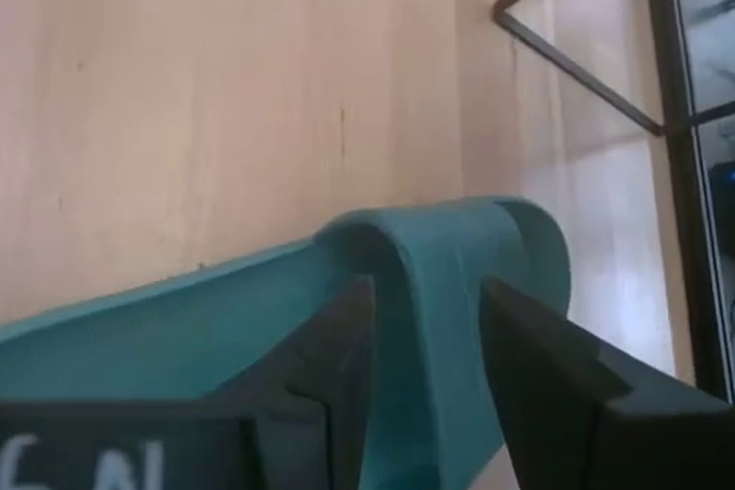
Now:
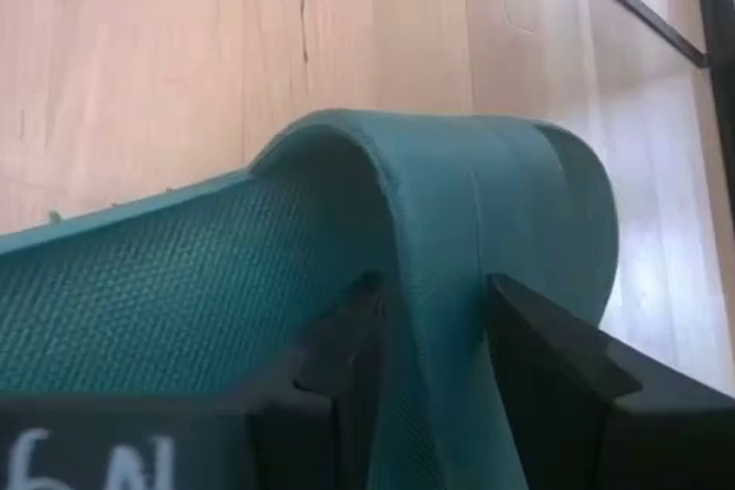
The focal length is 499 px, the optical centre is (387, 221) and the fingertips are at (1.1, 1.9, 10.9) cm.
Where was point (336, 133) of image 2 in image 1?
[368, 224]
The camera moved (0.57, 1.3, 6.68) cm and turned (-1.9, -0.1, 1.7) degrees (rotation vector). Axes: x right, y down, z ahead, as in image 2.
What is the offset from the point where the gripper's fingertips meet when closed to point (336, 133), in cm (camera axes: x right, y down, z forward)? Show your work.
Same point in image 1: (368, 224)
Lens distortion: small
Corrected for the turn = (368, 224) rotated by (1.9, 0.1, -1.7) degrees = (369, 208)
Shift in y = 208 − 133 = 75 px
Pixels from centre = 208 − 221 = -13 px
Depth = (focal length × move down − pixels from centre × move ahead) ÷ shift = (499 × 1.3 − (-13) × 6.68) ÷ 75 = (648.7 − (-86.84)) ÷ 75 = 735.54 ÷ 75 = 9.8 cm
Right of the camera = (x − centre x) × depth ÷ focal length = (336 − 387) × 9.8 ÷ 499 = -1.0 cm
Down from the camera = (y − centre y) × depth ÷ focal length = (133 − 221) × 9.8 ÷ 499 = -1.7 cm
From the fingertips = (right, down, depth) − fingertips = (-1.0, -1.7, 9.8) − (1.1, 1.9, 10.9) = (-2.1, -3.6, -1.1) cm
Is that point where the fingertips would close? no
